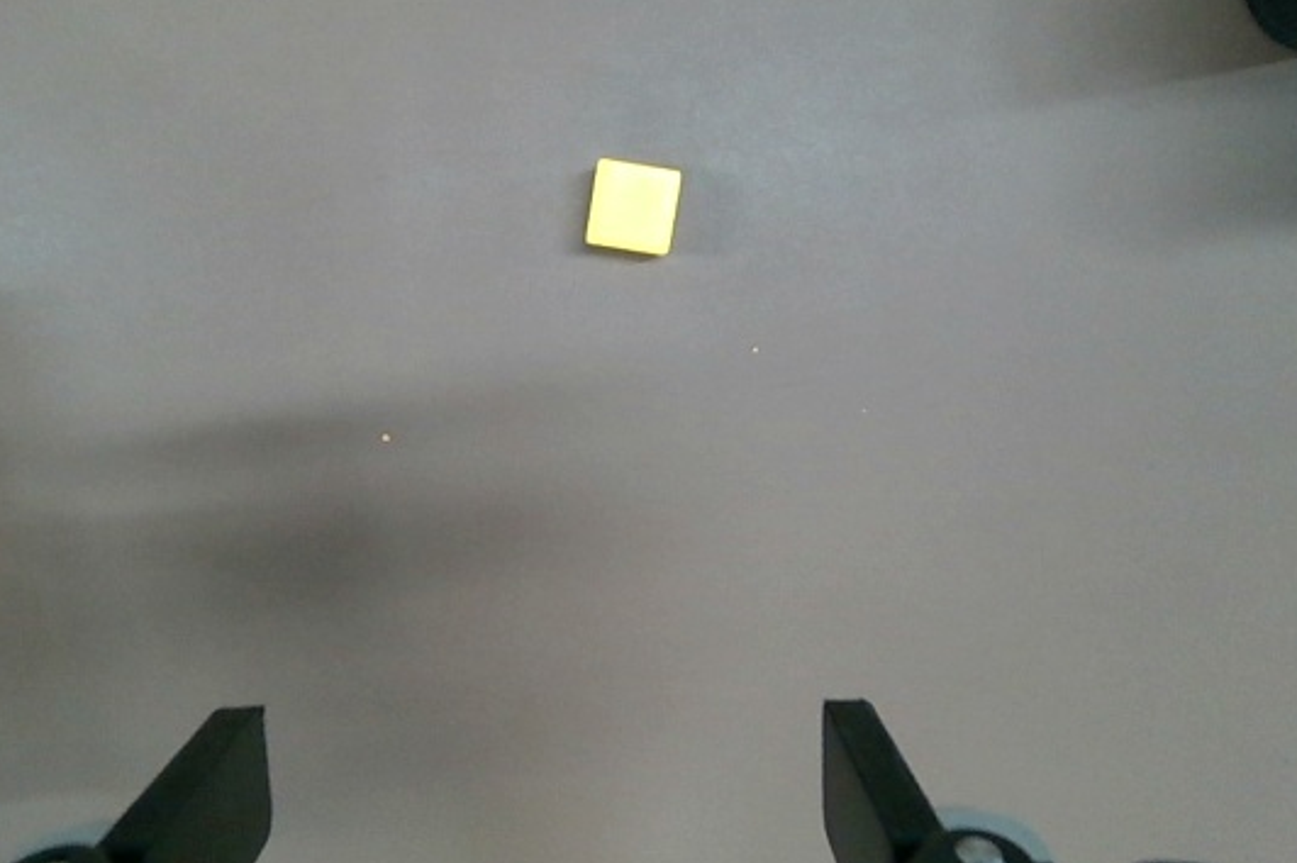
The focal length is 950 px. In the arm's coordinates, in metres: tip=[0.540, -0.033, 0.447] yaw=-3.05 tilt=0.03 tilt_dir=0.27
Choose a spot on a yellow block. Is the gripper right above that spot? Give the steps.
Yellow block: at (632, 196)
Where the gripper would land: (603, 385)
Error right in the image ≈ 0.020 m
Error up in the image ≈ 0.116 m
Image right, in the arm's axes = (cos(yaw), sin(yaw)) = (cos(-3.05), sin(-3.05)) = (-0.996, -0.091)
Image up, in the arm's axes = (-sin(yaw), cos(yaw)) = (0.091, -0.996)
Move = error right × image right + error up × image up = 0.020 × (-0.996, -0.091) + 0.116 × (0.091, -0.996) = (-0.009, -0.117) m
Target = tip + move = (0.540, -0.033) + (-0.009, -0.117) = (0.531, -0.150) m
Distance to move = √((-0.009)² + (-0.117)²) = 0.117 m
Lined up (within 0.02 m)? 0.117 ≥ 0.02, so no
